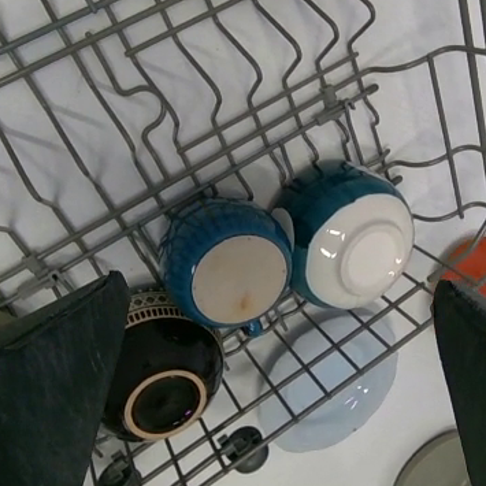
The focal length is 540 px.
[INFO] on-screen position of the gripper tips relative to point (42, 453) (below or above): above
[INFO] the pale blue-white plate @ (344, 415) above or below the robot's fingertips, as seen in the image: below
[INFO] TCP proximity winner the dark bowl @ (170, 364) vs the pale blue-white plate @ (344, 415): the dark bowl
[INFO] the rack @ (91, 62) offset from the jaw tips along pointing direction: 7.5 inches
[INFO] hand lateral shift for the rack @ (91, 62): 4.7 inches left
